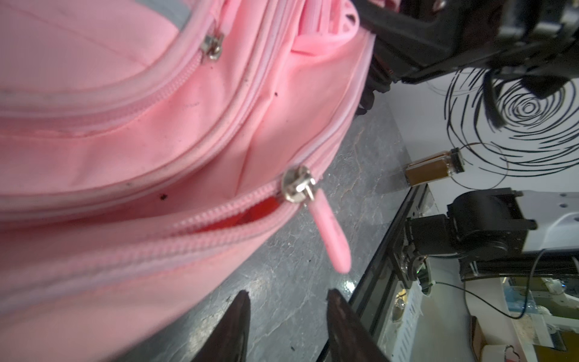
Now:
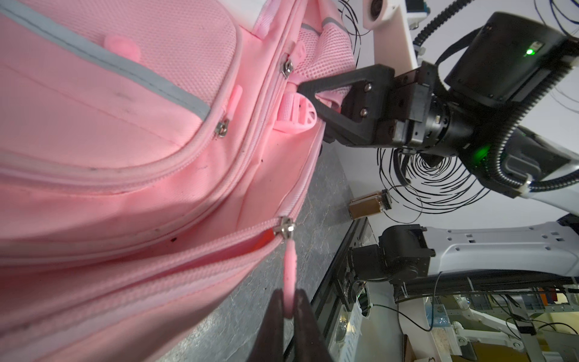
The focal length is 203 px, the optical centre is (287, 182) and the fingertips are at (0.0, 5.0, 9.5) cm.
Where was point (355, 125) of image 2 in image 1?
[424, 28]
